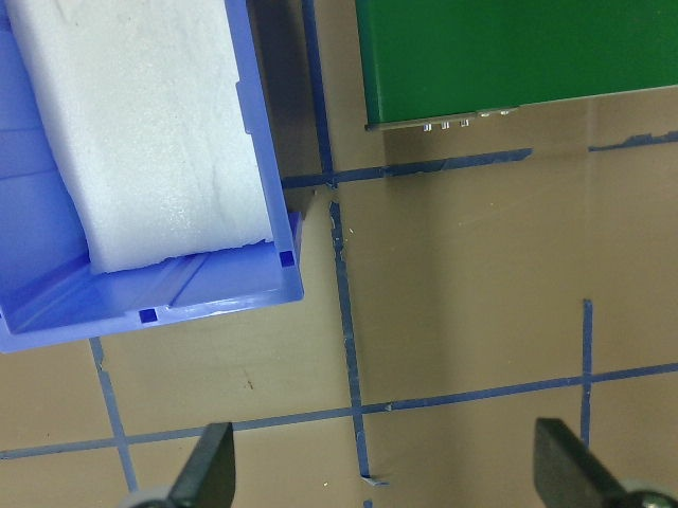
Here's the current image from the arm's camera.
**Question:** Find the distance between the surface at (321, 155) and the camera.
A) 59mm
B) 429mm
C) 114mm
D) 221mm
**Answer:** B) 429mm

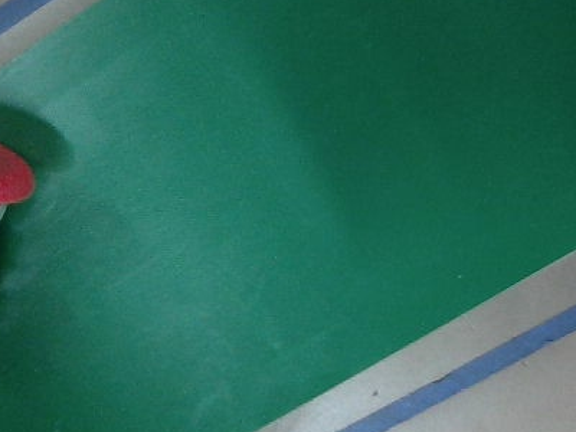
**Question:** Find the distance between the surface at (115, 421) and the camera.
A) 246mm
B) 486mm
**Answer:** A) 246mm

